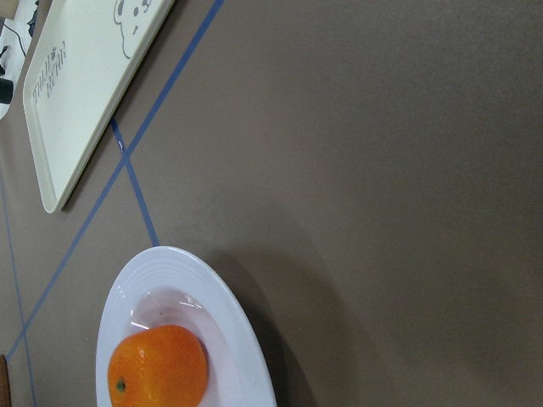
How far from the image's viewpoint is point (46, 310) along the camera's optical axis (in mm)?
553

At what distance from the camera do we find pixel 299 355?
243 millimetres

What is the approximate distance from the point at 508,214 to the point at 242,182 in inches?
6.77

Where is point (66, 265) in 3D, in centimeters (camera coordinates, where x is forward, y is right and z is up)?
(50.9, -26.7, -8.3)

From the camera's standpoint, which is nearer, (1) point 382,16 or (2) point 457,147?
(2) point 457,147

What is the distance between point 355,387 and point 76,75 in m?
0.495

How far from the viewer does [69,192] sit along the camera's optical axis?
49.3cm

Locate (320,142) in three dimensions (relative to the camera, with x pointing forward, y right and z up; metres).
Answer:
(0.241, 0.029, 0.037)

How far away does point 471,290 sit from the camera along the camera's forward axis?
17.9 cm

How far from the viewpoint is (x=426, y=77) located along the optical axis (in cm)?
19.8

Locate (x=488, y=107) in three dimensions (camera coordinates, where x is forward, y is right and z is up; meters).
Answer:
(0.178, 0.098, 0.043)

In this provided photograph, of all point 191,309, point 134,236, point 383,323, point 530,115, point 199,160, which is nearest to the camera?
point 530,115

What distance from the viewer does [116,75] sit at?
1.400ft

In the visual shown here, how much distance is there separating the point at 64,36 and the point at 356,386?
0.575 metres

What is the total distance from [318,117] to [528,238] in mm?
130

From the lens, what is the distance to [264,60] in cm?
27.7

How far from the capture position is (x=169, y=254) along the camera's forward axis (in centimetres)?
28.2

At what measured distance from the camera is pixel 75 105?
19.82 inches

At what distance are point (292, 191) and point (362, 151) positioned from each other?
5.5 cm

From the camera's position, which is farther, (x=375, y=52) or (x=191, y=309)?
(x=191, y=309)

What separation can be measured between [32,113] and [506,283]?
2.234ft

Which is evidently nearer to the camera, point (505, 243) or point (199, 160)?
point (505, 243)

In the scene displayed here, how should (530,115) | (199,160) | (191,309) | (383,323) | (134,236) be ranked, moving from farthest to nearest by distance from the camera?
(134,236) → (199,160) → (191,309) → (383,323) → (530,115)
